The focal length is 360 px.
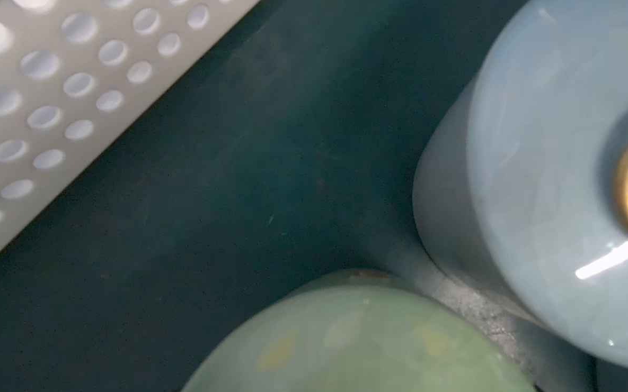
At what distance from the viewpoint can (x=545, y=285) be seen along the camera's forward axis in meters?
0.061

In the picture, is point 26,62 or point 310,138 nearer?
point 26,62

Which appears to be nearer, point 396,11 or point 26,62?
point 26,62

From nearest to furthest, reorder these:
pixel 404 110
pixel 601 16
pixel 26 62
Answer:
pixel 601 16 < pixel 26 62 < pixel 404 110

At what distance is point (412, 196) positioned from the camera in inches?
5.72

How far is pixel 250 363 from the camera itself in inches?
2.55

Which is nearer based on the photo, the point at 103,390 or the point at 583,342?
the point at 583,342

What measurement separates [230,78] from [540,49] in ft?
0.417

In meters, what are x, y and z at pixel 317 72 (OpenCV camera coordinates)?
(0.003, -0.050, 0.156)

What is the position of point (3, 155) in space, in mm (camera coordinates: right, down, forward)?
(-91, -12, 122)

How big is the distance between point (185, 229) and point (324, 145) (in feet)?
0.218

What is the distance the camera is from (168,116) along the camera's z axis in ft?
0.532

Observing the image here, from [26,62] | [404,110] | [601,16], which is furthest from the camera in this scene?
[404,110]

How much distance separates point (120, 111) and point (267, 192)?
2.34 inches

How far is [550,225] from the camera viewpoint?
0.060m

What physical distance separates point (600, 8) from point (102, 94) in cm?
14.1

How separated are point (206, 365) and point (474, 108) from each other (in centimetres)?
6.8

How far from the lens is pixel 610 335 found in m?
0.058

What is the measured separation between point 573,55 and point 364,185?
97 millimetres

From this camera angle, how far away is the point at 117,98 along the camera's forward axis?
136 millimetres

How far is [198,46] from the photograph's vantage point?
0.145m

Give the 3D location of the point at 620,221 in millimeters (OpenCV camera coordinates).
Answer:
(53, 4, 55)

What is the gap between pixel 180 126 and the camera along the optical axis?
0.529ft
